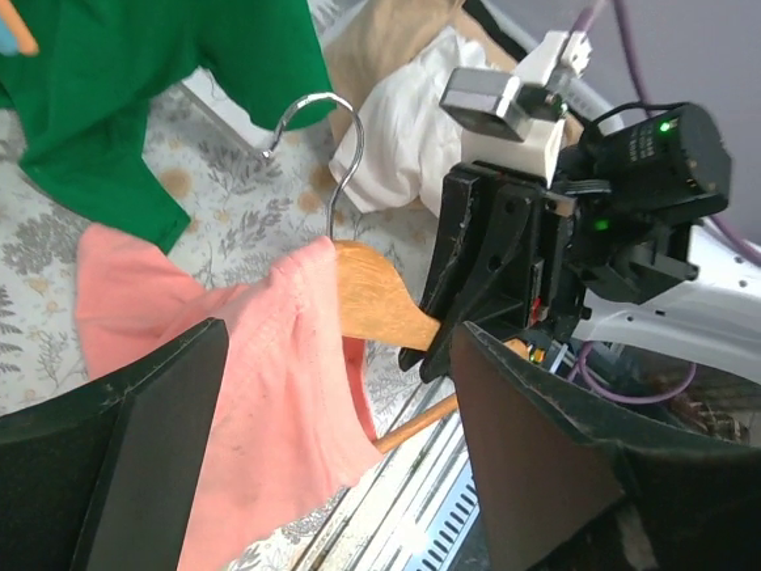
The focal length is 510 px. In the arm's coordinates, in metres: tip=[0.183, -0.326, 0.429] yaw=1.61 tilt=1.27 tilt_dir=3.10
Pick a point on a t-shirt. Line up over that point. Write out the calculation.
T-shirt: pixel (294, 436)
Where the gripper would land: (293, 369)
Offset right in the image ≈ 0.007 m
Offset up in the image ≈ -0.025 m
Image right, in the arm's axes = (cos(yaw), sin(yaw)) = (cos(1.61), sin(1.61)) = (-0.039, 0.999)
Image up, in the arm's axes = (-sin(yaw), cos(yaw)) = (-0.999, -0.039)
Move = offset right · image right + offset up · image up = 0.007 · (-0.039, 0.999) + (-0.025) · (-0.999, -0.039) = (0.025, 0.008) m
Target = tip + move = (0.183, -0.326) + (0.025, 0.008) = (0.208, -0.318) m
Length of the move = √(0.025² + 0.008²) = 0.026 m
Lined up before moving (within 0.02 m)? 0.026 ≥ 0.02, so no
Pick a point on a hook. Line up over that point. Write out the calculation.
Hook: pixel (343, 184)
Where the gripper would land: (293, 369)
Offset right in the image ≈ 0.089 m
Offset up in the image ≈ 0.254 m
Image right, in the arm's axes = (cos(yaw), sin(yaw)) = (cos(1.61), sin(1.61)) = (-0.039, 0.999)
Image up, in the arm's axes = (-sin(yaw), cos(yaw)) = (-0.999, -0.039)
Move = offset right · image right + offset up · image up = 0.089 · (-0.039, 0.999) + 0.254 · (-0.999, -0.039) = (-0.257, 0.079) m
Target = tip + move = (0.183, -0.326) + (-0.257, 0.079) = (-0.074, -0.247) m
Length of the move = √((-0.257)² + 0.079²) = 0.269 m
Lined up before moving (within 0.02 m)? 0.269 ≥ 0.02, so no
